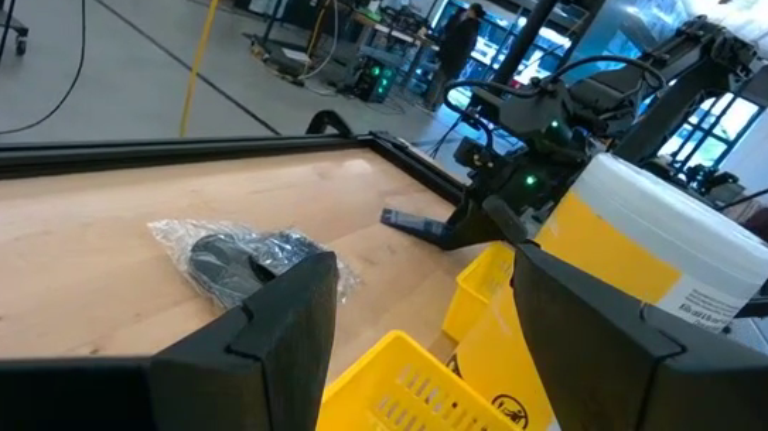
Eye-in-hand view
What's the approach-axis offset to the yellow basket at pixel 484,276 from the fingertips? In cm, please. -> 31.0 cm
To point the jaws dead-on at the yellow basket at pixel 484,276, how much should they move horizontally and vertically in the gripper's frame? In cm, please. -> right by 9.5 cm / down by 19.4 cm
